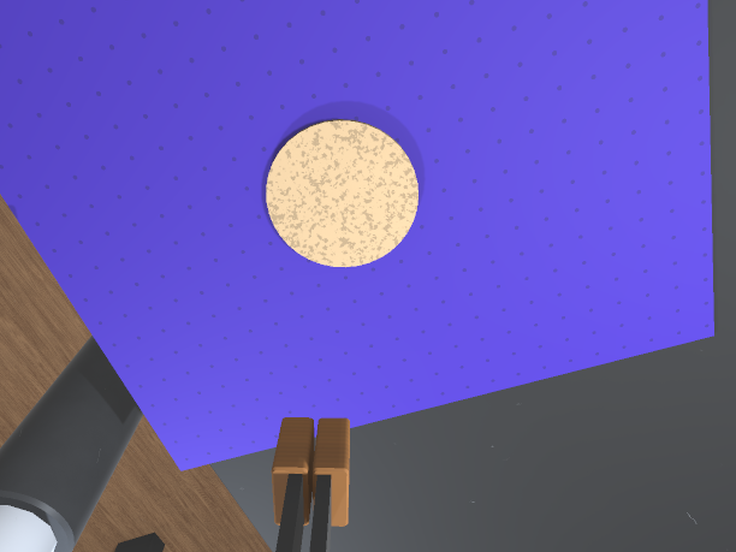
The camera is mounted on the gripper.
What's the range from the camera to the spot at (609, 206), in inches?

It's roughly 12.1 inches from the lens.

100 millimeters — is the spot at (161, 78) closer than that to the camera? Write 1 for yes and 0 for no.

0

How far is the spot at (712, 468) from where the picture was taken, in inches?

That's 15.9 inches.

